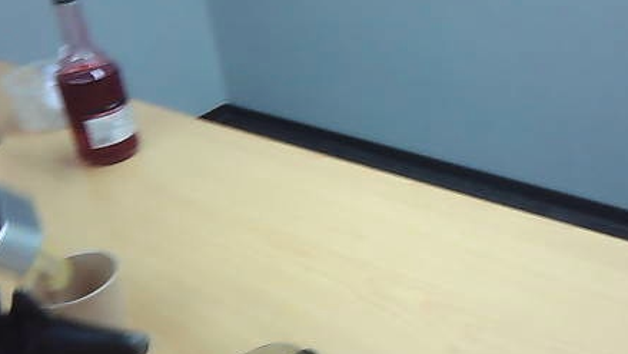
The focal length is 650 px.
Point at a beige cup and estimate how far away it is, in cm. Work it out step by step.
Position in the image: (92, 295)
Opposite edges: (33, 288), (120, 288)
Size in the image = 120 - 33 = 87 px
Real size ≈ 7.5 cm
Depth = focal length · real size / size in the image = 650 · 7.5 / 87 = 56.0 cm
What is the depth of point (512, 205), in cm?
211.8
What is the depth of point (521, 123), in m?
2.006
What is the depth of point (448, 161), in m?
2.272
